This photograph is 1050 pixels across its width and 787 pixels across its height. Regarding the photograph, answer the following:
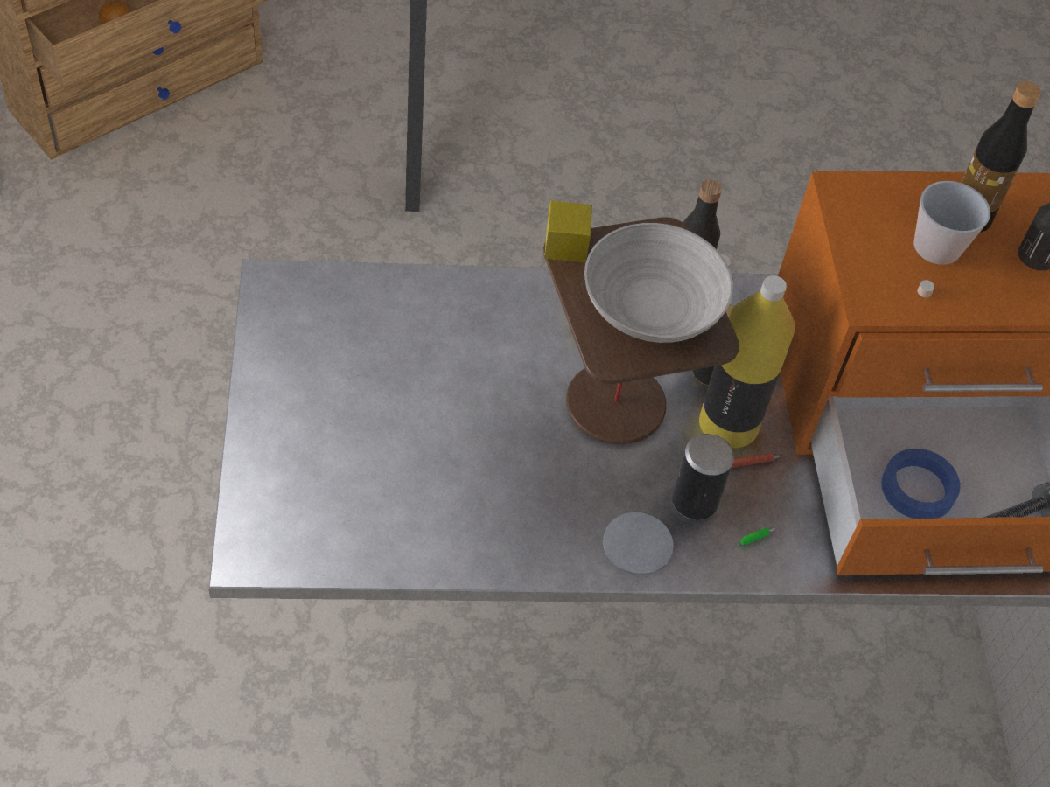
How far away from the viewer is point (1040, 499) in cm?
211.3

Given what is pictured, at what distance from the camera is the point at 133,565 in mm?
2986

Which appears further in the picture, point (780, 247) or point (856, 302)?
point (780, 247)

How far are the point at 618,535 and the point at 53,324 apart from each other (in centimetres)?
172.7

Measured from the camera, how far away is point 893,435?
219.8 centimetres

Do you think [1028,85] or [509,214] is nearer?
[1028,85]

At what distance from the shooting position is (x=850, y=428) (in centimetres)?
219.9

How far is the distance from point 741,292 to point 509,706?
98.0cm

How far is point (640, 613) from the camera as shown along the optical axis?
3.014 metres

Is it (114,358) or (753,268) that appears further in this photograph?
(753,268)

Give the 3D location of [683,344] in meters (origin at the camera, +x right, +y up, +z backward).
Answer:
(0.205, 0.063, -1.969)

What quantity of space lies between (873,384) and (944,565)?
264mm

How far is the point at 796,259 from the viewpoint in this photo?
217.9cm

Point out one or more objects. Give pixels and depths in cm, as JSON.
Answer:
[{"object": "block", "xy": [568, 231], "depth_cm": 199.4}]

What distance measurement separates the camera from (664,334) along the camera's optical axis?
1.967 meters

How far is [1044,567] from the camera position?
2.073m

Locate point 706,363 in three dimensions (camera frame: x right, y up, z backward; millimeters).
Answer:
(233, 39, -1954)

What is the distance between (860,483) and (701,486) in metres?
0.262
